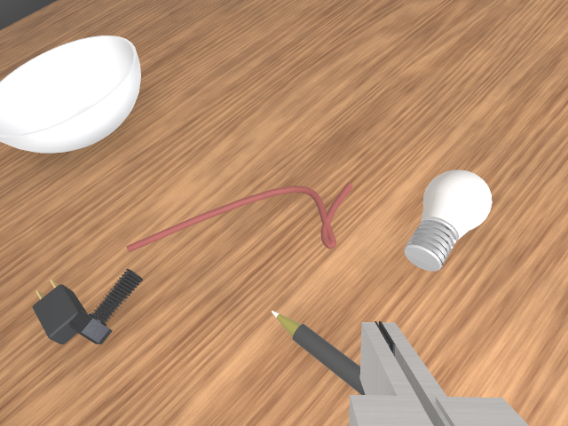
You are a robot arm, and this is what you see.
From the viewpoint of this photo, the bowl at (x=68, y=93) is 483 millimetres away.
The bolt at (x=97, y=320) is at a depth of 268 millimetres.
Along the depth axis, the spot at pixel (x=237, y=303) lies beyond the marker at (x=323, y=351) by 45 millimetres.
